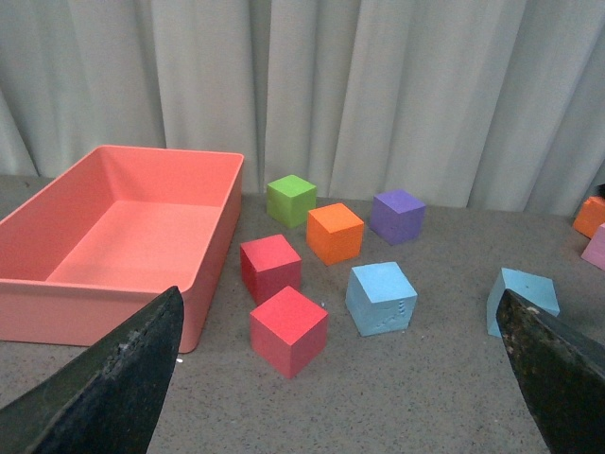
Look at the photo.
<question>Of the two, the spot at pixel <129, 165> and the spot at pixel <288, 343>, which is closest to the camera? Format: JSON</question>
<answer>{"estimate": "spot at pixel <288, 343>"}</answer>
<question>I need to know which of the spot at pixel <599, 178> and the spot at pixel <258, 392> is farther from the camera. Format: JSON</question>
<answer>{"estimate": "spot at pixel <599, 178>"}</answer>
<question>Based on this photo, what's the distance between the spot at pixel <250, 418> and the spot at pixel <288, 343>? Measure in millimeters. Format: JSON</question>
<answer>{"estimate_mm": 79}</answer>
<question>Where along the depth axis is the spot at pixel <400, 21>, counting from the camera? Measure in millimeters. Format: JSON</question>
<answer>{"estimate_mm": 550}</answer>
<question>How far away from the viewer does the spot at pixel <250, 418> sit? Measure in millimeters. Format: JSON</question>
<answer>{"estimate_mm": 357}</answer>
